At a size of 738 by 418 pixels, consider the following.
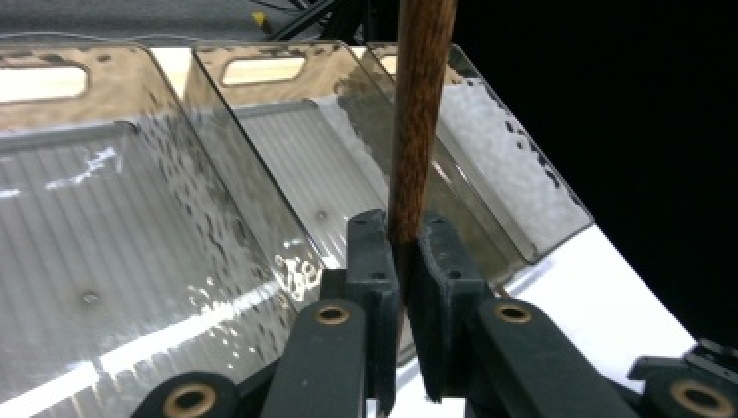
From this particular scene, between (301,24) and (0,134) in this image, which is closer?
(0,134)

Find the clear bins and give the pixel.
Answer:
[88, 275]

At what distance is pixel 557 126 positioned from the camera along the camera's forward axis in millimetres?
1251

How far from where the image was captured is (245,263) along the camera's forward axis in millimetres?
262

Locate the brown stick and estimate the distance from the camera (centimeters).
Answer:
[416,104], 7.3 centimeters

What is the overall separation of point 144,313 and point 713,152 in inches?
48.52

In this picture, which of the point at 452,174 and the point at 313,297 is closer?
the point at 313,297

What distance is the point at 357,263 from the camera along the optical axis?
8.6cm

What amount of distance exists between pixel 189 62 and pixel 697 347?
1.538 feet

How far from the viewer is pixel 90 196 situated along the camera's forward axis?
288 mm

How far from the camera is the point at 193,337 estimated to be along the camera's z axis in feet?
0.886

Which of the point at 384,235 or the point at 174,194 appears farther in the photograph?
the point at 174,194

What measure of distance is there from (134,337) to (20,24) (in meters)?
1.285

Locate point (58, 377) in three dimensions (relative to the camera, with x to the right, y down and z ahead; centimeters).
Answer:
(-16.7, 9.1, 22.6)

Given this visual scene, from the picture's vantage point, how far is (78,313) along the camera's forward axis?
0.806ft

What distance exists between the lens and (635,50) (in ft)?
3.501

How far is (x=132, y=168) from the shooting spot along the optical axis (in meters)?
0.314

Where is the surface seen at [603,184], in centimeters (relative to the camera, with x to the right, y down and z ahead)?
(65.5, -6.9, 121.6)

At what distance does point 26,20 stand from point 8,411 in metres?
1.317
